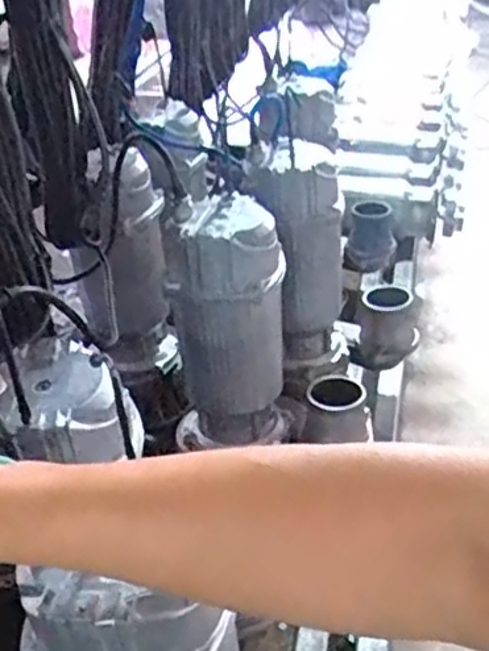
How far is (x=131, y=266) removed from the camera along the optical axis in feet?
3.432

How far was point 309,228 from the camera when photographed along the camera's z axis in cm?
98.9

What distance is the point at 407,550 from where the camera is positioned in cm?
33.1

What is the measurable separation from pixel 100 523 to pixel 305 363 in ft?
2.466

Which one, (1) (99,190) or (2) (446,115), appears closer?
(1) (99,190)

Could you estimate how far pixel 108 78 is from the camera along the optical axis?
3.628 ft

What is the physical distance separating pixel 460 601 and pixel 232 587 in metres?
0.107

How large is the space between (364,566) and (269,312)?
51.4cm

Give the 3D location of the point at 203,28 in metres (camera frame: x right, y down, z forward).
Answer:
(-0.066, -0.494, 1.337)

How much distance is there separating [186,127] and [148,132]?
0.198 ft

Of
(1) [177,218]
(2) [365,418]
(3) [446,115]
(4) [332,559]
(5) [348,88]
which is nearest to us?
(4) [332,559]

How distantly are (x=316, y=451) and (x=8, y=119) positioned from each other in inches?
17.52

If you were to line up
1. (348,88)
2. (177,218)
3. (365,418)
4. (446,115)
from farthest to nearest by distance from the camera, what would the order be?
(348,88) → (446,115) → (365,418) → (177,218)

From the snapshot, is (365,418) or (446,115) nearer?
(365,418)

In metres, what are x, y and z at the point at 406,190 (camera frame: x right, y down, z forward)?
(0.356, -0.287, 1.663)

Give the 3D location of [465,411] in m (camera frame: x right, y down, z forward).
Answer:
(0.716, 0.283, 2.363)

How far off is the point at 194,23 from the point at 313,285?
1.764 ft

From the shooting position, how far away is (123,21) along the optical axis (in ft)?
3.597

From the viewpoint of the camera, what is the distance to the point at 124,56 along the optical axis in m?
1.121

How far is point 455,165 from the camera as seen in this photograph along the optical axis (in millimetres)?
1844

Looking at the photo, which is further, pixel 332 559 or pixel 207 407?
pixel 207 407

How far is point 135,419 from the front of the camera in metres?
0.631

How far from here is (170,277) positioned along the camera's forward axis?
2.719 ft
